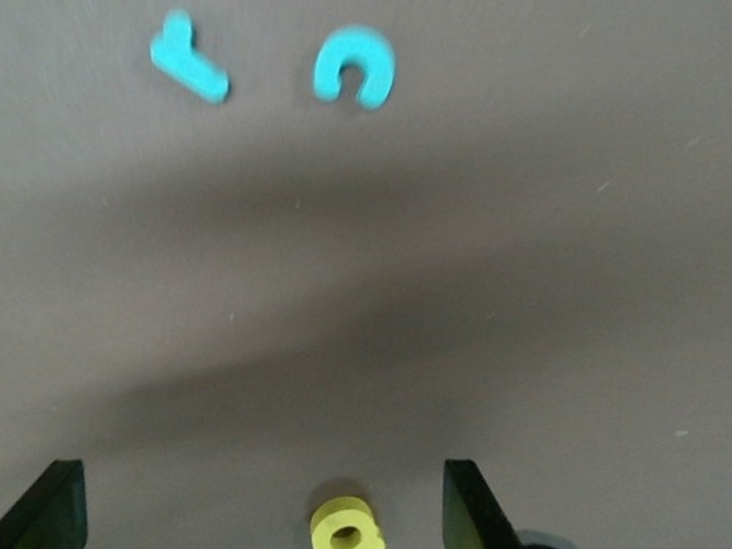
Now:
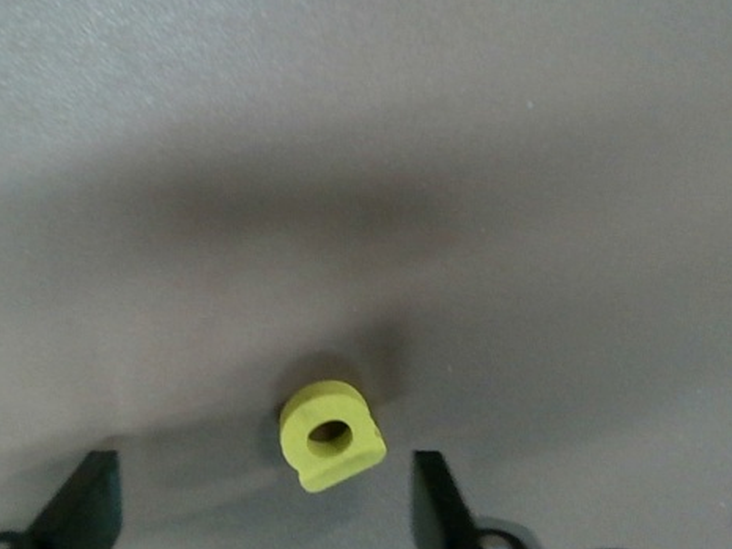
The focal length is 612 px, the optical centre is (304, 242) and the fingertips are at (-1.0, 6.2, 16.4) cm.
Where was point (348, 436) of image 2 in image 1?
[358, 535]
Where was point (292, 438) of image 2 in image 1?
[319, 537]
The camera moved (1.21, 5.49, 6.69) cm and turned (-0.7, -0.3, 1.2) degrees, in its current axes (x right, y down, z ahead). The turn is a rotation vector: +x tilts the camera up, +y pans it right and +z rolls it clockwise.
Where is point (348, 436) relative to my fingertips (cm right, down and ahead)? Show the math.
Match in image 1: (358, 535)
Lens distortion: small
Without the rotation = (358, 535) rotated by (0.7, 0.3, -1.2) degrees = (367, 525)
Shift in y = 525 - 436 = 89 px
Pixels from centre = 525 - 242 = 283 px
Depth = (focal length · move down - pixels from centre · move ahead) / shift = (612 · 5.49 - 283 · 6.69) / 89 = (3359.88 - 1893.27) / 89 = 1466.61 / 89 = 16.5 cm
Right of the camera = (x - centre x) · depth / focal length = (348 - 304) · 16.5 / 612 = 1.2 cm
Down from the camera = (y - centre y) · depth / focal length = (436 - 242) · 16.5 / 612 = 5.2 cm
From the fingertips = (right, down, depth) - fingertips = (1.2, 5.2, 16.5) - (-1.0, 6.2, 16.4) = (2.2, -1.0, 0.1) cm
Between the fingers? maybe
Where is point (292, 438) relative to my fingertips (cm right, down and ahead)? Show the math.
Match in image 1: (319, 537)
Lens distortion: small
Without the rotation = (319, 537) rotated by (0.7, 0.3, -1.2) degrees = (328, 527)
Shift in y = 527 - 438 = 89 px
Pixels from centre = 527 - 242 = 285 px
Depth = (focal length · move down - pixels from centre · move ahead) / shift = (612 · 5.49 - 285 · 6.69) / 89 = (3359.88 - 1906.65) / 89 = 1453.23 / 89 = 16.3 cm
Right of the camera = (x - centre x) · depth / focal length = (292 - 304) · 16.3 / 612 = -0.3 cm
Down from the camera = (y - centre y) · depth / focal length = (438 - 242) · 16.3 / 612 = 5.2 cm
From the fingertips = (right, down, depth) - fingertips = (-0.3, 5.2, 16.3) - (-1.0, 6.2, 16.4) = (0.7, -1.0, -0.1) cm
Between the fingers? yes
